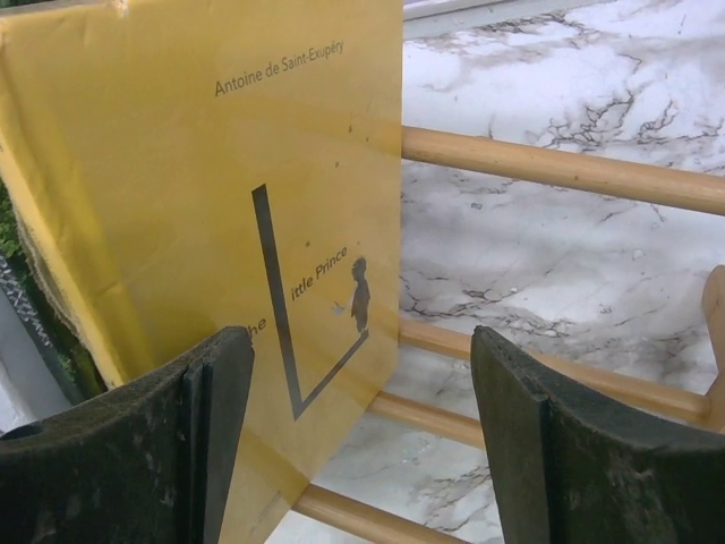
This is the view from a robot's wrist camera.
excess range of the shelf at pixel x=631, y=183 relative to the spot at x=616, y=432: 12.8 centimeters
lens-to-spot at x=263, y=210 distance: 15.1 centimeters
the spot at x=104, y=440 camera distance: 7.1 centimeters
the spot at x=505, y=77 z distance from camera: 35.0 centimeters
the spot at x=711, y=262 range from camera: 29.4 centimeters
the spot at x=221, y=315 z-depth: 14.8 centimeters
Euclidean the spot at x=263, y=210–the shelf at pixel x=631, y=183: 14.7 centimeters
